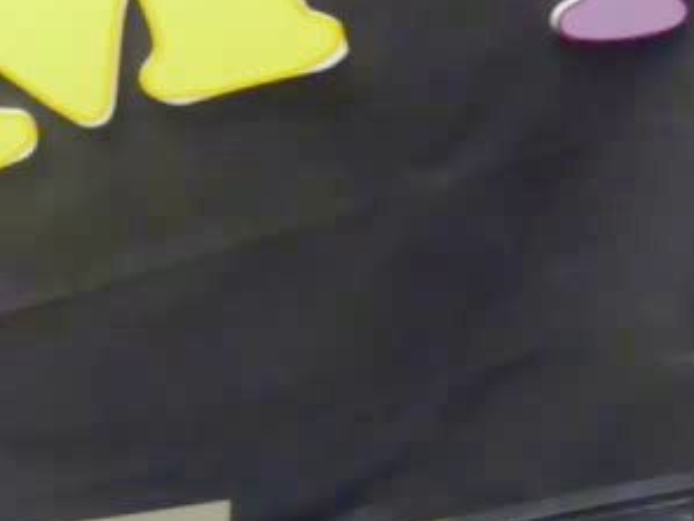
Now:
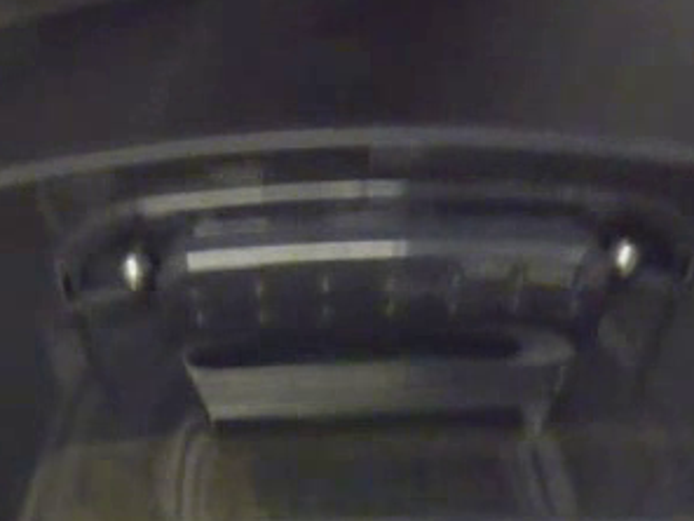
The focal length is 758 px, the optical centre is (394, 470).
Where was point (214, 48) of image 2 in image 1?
[397, 244]
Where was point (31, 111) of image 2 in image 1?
[248, 304]
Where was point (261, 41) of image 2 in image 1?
[434, 235]
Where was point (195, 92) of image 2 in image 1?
[383, 277]
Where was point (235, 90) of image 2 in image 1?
[415, 272]
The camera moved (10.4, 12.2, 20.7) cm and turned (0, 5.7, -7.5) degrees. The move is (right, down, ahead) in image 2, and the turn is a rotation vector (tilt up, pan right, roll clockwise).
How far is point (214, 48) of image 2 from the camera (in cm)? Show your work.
Same point in image 1: (397, 244)
Lens distortion: too large to triangulate
Depth by eye ≈ 47.8 cm
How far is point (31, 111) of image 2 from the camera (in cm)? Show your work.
Same point in image 1: (248, 304)
Lens distortion: too large to triangulate
Depth by eye ≈ 48.7 cm
